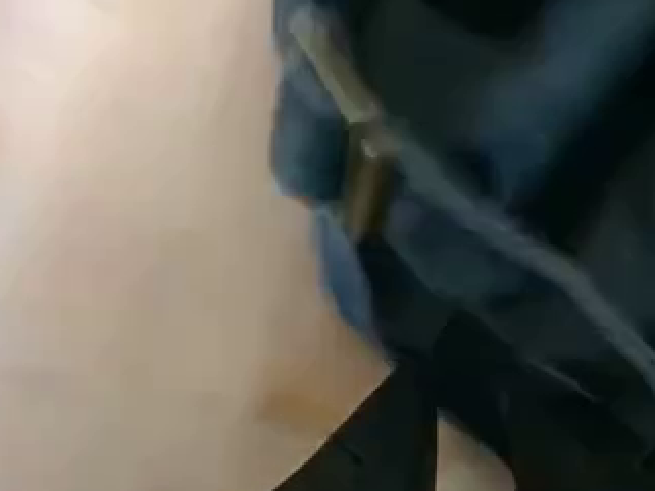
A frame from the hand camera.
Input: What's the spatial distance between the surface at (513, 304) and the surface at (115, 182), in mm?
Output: about 75 millimeters
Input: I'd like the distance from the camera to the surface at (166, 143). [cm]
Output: about 12.9 centimeters
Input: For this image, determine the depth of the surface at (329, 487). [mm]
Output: about 64 millimeters
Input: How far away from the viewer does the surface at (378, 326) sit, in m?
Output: about 0.124 meters
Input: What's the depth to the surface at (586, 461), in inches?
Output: about 2.7 inches
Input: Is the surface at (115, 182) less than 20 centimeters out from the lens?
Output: yes
